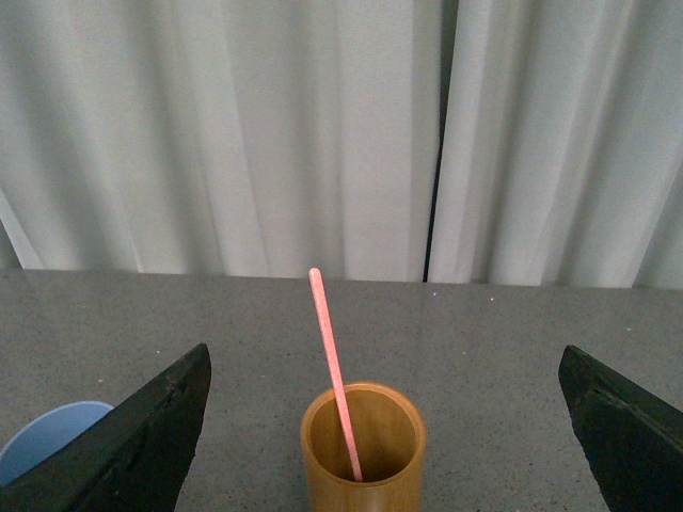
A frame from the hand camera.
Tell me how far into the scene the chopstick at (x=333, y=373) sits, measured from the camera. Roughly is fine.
Around 0.29 m.
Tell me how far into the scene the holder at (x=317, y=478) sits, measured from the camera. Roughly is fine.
Around 0.26 m.
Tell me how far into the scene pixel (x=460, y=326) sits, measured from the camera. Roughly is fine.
Around 0.56 m.
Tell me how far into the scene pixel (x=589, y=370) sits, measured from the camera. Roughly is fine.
Around 0.09 m.
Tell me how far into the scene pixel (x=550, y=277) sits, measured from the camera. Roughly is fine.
Around 0.67 m.
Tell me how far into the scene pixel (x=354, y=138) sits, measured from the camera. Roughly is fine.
Around 0.55 m.
